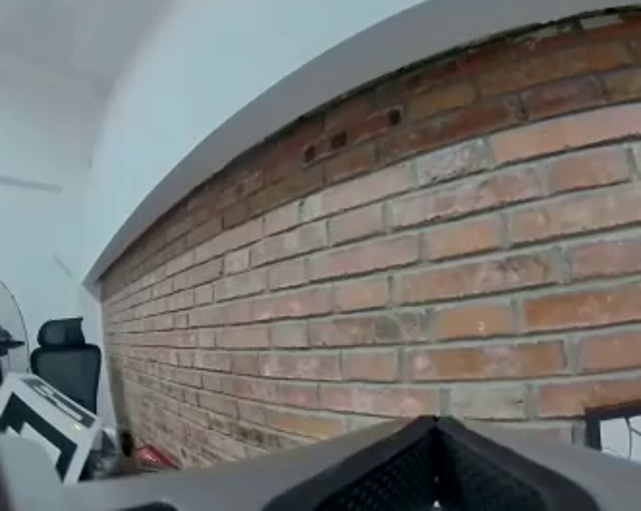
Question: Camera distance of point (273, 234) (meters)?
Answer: 0.647

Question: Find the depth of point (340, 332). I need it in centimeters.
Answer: 49.4

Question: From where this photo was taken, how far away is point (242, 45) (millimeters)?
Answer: 599

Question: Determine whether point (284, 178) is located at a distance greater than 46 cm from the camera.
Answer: Yes.

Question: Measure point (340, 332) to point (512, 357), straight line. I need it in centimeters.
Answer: 28.3

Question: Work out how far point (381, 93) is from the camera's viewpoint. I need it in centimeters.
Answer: 49.1

